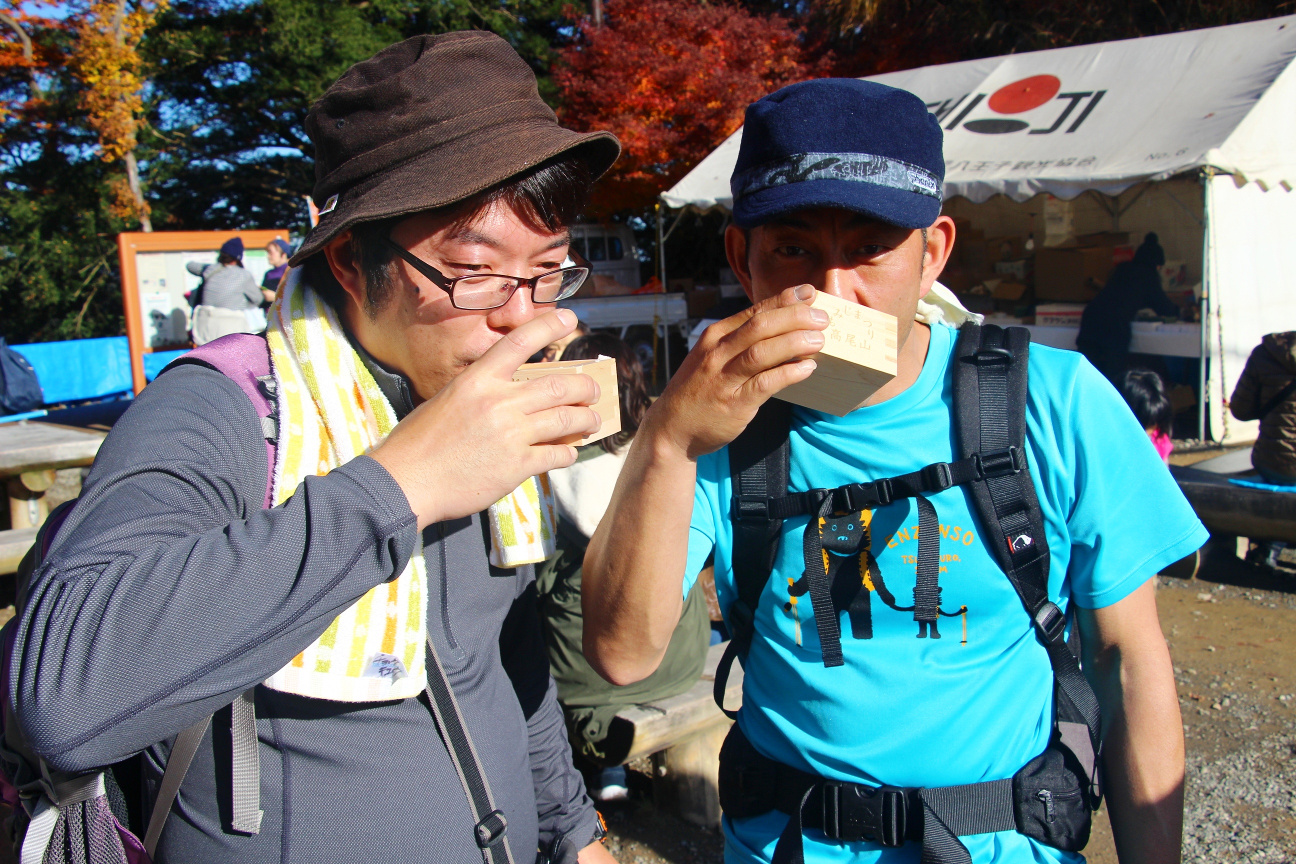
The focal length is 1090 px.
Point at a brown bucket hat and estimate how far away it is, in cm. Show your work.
Pixel: (430, 131)
Endpoints: (316, 162), (614, 136)
Size in the image = √((614 − 316)² + (162 − 136)²) = 299 px
True size ≈ 25.2 cm
Distance = focal length × true size ÷ size in the image = 1090 × 25.2 ÷ 299 = 91.9 cm
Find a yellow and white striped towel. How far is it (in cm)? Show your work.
Pixel: (332, 439)
Endpoints: (297, 268), (417, 692)
Size in the image = √((417 − 297)² + (692 − 268)²) = 441 px
True size ≈ 35.7 cm
Distance = focal length × true size ÷ size in the image = 1090 × 35.7 ÷ 441 = 88.2 cm
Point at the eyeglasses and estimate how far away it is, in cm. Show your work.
Pixel: (497, 283)
Endpoints: (388, 244), (577, 290)
Size in the image = √((577 − 388)² + (290 − 244)²) = 195 px
True size ≈ 16.9 cm
Distance = focal length × true size ÷ size in the image = 1090 × 16.9 ÷ 195 = 94.5 cm
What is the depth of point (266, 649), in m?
0.676
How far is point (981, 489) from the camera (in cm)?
91.9
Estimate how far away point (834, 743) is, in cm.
93.1
